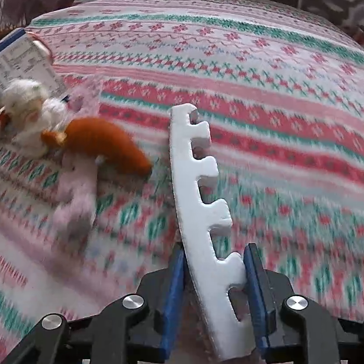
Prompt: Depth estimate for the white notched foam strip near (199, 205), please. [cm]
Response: I'd say 12.4 cm.

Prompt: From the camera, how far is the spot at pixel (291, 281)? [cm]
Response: 11.4 cm, roughly.

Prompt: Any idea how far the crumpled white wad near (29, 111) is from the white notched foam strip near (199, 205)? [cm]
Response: Roughly 14.5 cm in a straight line.

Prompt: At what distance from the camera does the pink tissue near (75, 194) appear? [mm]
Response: Maybe 148 mm.

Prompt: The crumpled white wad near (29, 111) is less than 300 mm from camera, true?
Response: Yes

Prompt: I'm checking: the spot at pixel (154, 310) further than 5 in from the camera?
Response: No

